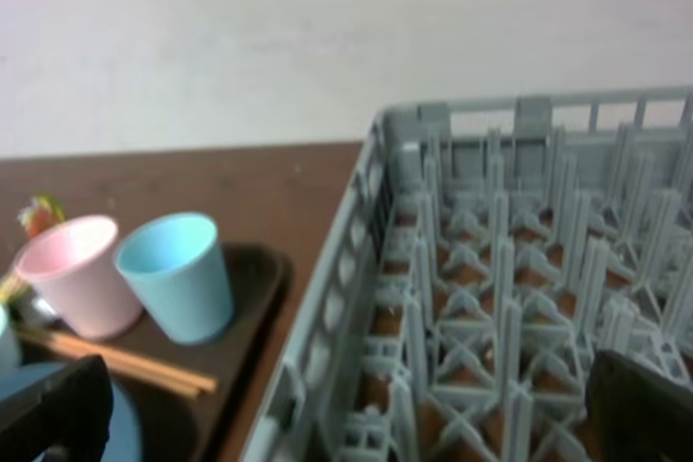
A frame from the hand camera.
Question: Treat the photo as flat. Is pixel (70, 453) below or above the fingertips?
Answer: Below

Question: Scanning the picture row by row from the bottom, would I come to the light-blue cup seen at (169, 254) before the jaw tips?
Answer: No

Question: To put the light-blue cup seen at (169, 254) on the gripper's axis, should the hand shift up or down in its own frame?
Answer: Down

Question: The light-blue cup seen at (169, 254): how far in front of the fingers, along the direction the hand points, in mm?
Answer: About 263mm

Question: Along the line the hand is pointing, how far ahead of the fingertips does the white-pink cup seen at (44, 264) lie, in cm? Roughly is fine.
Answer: About 26cm

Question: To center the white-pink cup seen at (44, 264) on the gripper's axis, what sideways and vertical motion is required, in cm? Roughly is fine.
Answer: 25cm to the left, 12cm down

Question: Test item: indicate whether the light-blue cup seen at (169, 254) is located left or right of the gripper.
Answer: Left

